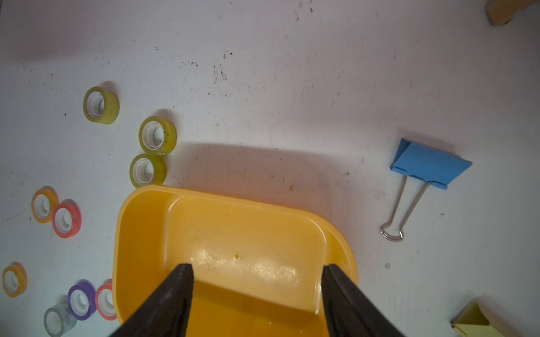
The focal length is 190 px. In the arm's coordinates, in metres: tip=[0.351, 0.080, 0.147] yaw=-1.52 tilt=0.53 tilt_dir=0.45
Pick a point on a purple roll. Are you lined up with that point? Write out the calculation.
Purple roll: at (81, 294)
Going straight down, the gripper lands at: (289, 215)
Error right in the image ≈ -0.336 m
Error up in the image ≈ -0.138 m
Image right, in the arm's axes = (cos(yaw), sin(yaw)) = (cos(-1.52), sin(-1.52)) = (0.051, -0.999)
Image up, in the arm's axes = (-sin(yaw), cos(yaw)) = (0.999, 0.051)
Move = error right · image right + error up · image up = -0.336 · (0.051, -0.999) + (-0.138) · (0.999, 0.051) = (-0.155, 0.329) m
New position = tip + move = (0.351, 0.080) + (-0.155, 0.329) = (0.196, 0.409) m
Length of the move = √((-0.155)² + 0.329²) = 0.364 m
Lined up (within 0.02 m)? 0.364 ≥ 0.02, so no
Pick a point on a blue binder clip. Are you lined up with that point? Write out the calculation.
Blue binder clip: at (432, 165)
Going straight down, the gripper lands at: (289, 215)
Error right in the image ≈ 0.139 m
Error up in the image ≈ 0.055 m
Image right, in the arm's axes = (cos(yaw), sin(yaw)) = (cos(-1.52), sin(-1.52)) = (0.051, -0.999)
Image up, in the arm's axes = (-sin(yaw), cos(yaw)) = (0.999, 0.051)
Move = error right · image right + error up · image up = 0.139 · (0.051, -0.999) + 0.055 · (0.999, 0.051) = (0.062, -0.136) m
New position = tip + move = (0.351, 0.080) + (0.062, -0.136) = (0.413, -0.056) m
Length of the move = √(0.062² + (-0.136)²) = 0.149 m
Lined up (within 0.02 m)? 0.149 ≥ 0.02, so no
